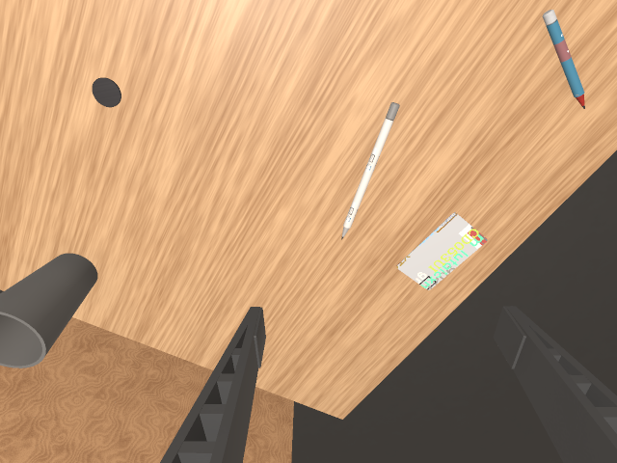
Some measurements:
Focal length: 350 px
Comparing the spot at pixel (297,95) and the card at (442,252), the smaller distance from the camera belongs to the spot at pixel (297,95).
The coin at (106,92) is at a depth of 11.8 inches.
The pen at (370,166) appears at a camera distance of 12.8 inches.
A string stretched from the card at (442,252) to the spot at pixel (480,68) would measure 7.1 inches.
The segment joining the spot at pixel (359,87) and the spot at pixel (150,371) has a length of 23.0 inches.
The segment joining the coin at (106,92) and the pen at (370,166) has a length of 9.5 inches.
